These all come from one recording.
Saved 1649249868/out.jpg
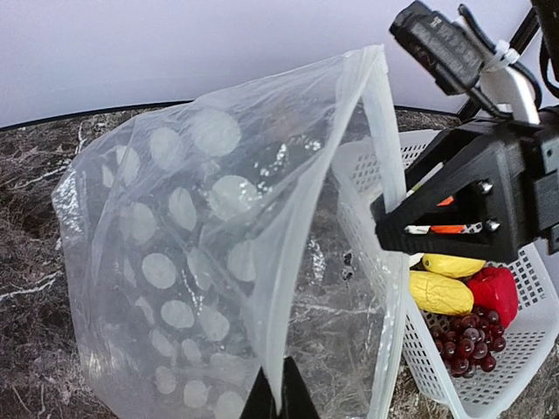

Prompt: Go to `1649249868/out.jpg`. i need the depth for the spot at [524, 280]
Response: 0.320 m.

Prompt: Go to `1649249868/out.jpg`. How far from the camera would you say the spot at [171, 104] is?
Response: 0.483 m.

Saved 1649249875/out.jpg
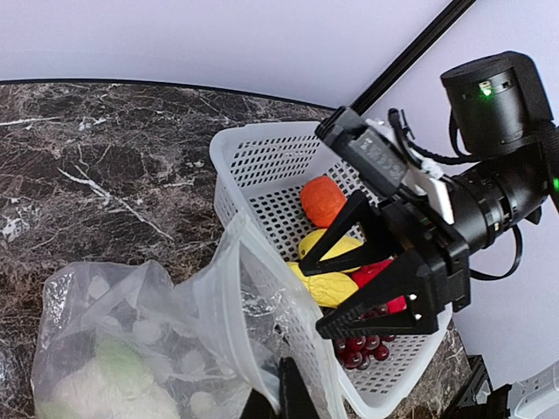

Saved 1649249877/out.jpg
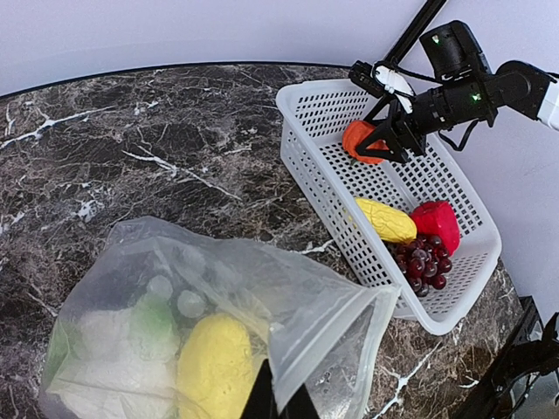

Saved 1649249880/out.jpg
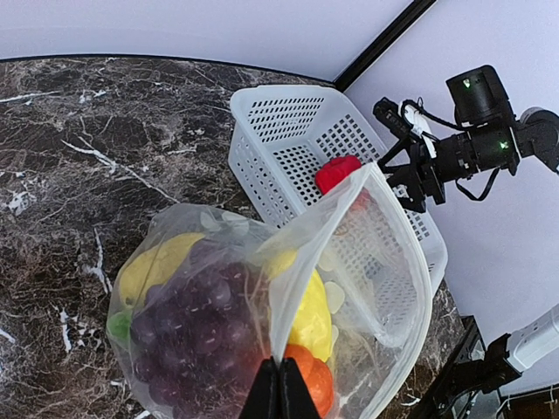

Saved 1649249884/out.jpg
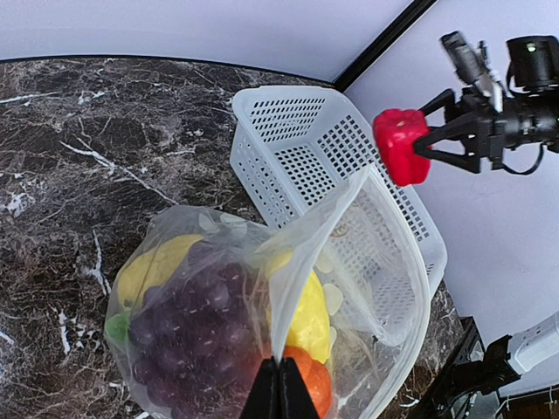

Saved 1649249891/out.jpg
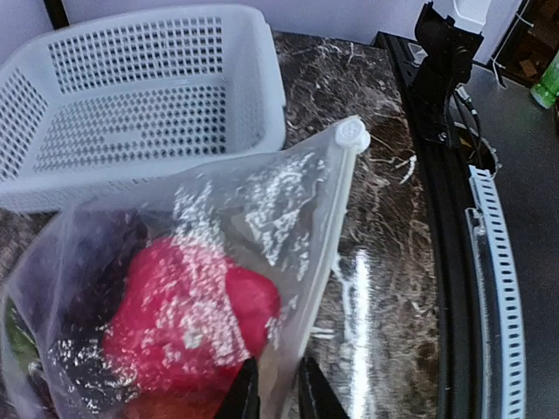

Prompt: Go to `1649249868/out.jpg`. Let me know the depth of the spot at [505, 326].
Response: 0.304 m.

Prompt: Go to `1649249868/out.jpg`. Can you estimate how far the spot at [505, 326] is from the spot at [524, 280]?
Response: 0.076 m.

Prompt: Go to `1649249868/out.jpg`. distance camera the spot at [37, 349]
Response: 0.243 m.

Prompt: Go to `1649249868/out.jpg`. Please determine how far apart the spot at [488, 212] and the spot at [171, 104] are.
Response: 0.495 m.

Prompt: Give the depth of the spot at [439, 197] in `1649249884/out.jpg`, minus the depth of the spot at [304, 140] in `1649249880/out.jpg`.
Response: 0.131 m.

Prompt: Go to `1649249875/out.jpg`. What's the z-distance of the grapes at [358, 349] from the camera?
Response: 0.296 m.

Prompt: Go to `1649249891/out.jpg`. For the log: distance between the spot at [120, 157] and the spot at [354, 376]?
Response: 0.330 m.

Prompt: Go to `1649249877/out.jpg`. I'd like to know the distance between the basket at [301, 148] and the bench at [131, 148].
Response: 0.221 m.

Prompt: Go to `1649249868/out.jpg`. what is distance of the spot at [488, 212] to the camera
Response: 0.121 m.

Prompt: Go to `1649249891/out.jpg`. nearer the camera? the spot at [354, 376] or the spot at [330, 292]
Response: The spot at [354, 376].

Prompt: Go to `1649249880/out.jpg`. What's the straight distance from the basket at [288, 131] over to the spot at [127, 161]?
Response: 0.258 m.

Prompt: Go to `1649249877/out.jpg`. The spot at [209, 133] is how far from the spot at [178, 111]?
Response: 0.062 m.

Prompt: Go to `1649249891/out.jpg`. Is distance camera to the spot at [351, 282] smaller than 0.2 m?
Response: No.

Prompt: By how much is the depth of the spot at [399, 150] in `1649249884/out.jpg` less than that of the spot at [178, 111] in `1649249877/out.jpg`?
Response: 0.119 m.

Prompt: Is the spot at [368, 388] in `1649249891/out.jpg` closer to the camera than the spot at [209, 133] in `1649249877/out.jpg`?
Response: Yes.

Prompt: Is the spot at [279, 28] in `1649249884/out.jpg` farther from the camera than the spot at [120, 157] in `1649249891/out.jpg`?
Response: Yes.

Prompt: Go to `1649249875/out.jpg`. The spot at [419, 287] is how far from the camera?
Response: 0.145 m.

